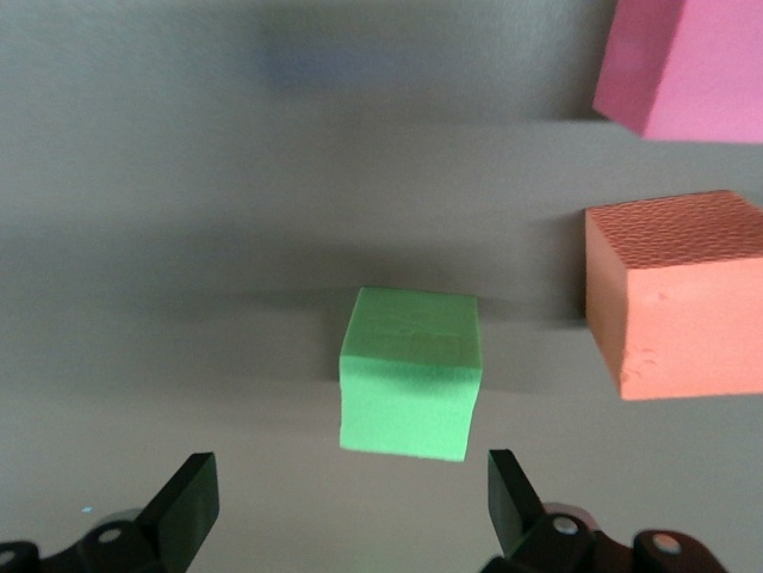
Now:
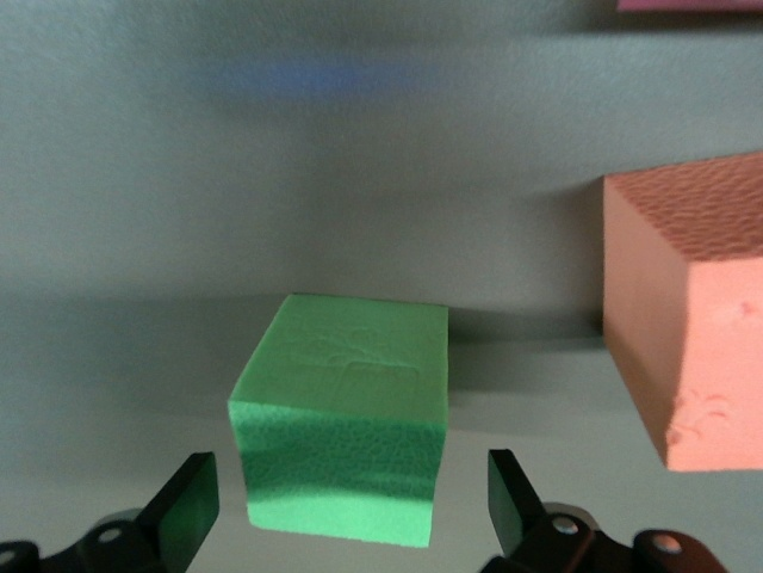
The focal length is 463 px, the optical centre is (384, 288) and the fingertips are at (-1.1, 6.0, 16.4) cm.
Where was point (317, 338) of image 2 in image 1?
[389, 317]
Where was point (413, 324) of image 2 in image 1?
[453, 308]
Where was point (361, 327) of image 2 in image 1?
[418, 310]
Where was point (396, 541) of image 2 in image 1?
[441, 456]
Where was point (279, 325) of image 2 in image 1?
[360, 308]
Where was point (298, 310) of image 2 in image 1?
[371, 298]
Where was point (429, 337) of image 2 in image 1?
[465, 316]
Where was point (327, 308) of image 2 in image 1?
[391, 297]
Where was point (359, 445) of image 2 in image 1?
[425, 384]
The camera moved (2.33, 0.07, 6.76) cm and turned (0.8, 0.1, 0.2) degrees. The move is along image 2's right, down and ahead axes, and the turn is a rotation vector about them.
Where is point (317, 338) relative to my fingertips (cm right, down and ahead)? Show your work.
Same point in image 1: (389, 317)
Lens distortion: small
With the camera's turn undone = (389, 317) rotated by (-0.8, -0.1, -0.2) degrees = (388, 323)
Parallax in x = 388 - 317 = 71 px
Pixels from centre = 388 - 384 = 4 px
Depth = (focal length * move right - pixels from centre * move ahead) / parallax = (463 * 2.33 - 4 * 6.76) / 71 = (1078.79 - 27.04) / 71 = 1051.75 / 71 = 14.8 cm
Right of the camera = (x - centre x) * depth / focal length = (317 - 384) * 14.8 / 463 = -2.1 cm
Down from the camera = (y - centre y) * depth / focal length = (338 - 288) * 14.8 / 463 = 1.6 cm
Offset = (right, down, depth) - fingertips = (-2.1, 1.6, 14.8) - (-1.1, 6.0, 16.4) = (-1.0, -4.4, -1.6) cm
Would the fingertips close on that exact spot? no
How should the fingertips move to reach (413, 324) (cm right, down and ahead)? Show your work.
Same point in image 1: (453, 308)
Lens distortion: small
With the camera's turn undone = (453, 308) rotated by (-0.8, -0.1, -0.2) degrees = (452, 314)
Parallax in x = 452 - 413 = 39 px
Pixels from centre = 452 - 384 = 68 px
Depth = (focal length * move right - pixels from centre * move ahead) / parallax = (463 * 2.33 - 68 * 6.76) / 39 = (1078.79 - 459.68) / 39 = 619.11 / 39 = 15.9 cm
Right of the camera = (x - centre x) * depth / focal length = (413 - 384) * 15.9 / 463 = 1.0 cm
Down from the camera = (y - centre y) * depth / focal length = (324 - 288) * 15.9 / 463 = 1.2 cm
Offset = (right, down, depth) - fingertips = (1.0, 1.2, 15.9) - (-1.1, 6.0, 16.4) = (2.1, -4.8, -0.5) cm
Would the fingertips close on that exact spot? no
